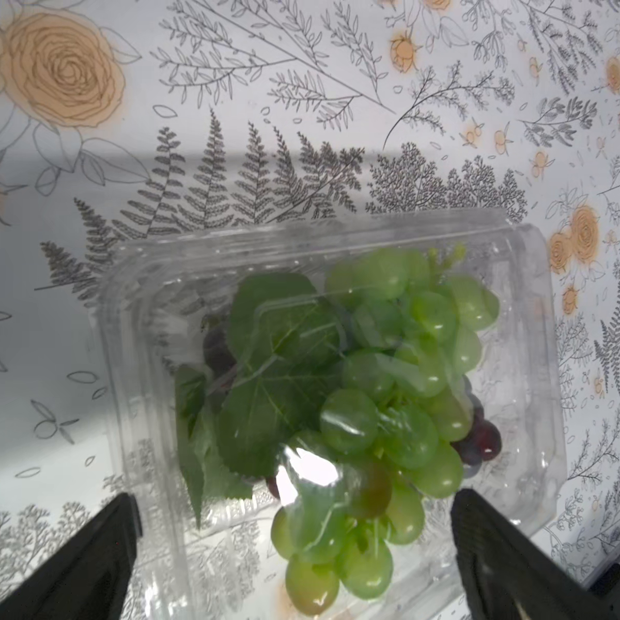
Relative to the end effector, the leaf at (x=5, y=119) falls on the left.
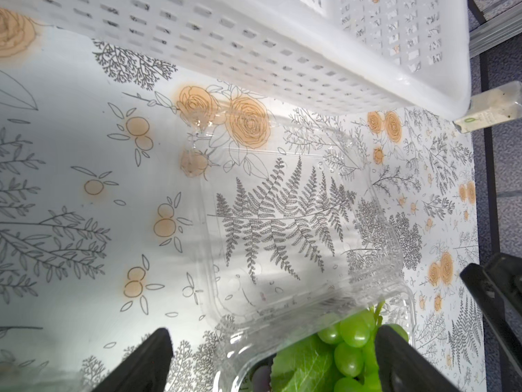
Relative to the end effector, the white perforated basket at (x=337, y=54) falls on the right.
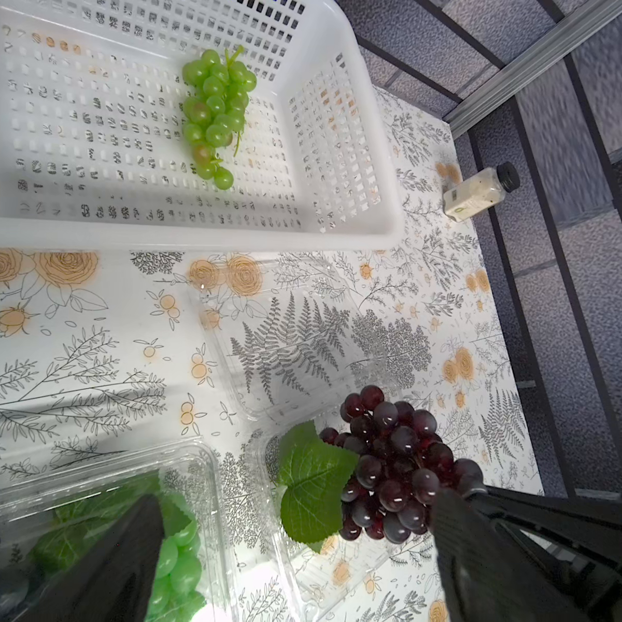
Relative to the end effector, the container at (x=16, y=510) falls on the left.
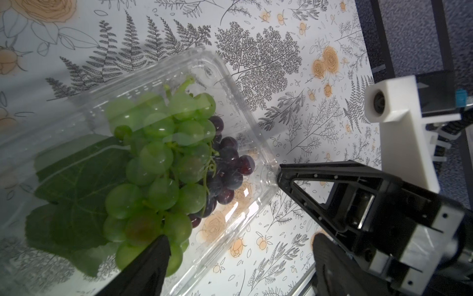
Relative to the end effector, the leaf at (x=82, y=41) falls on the left.
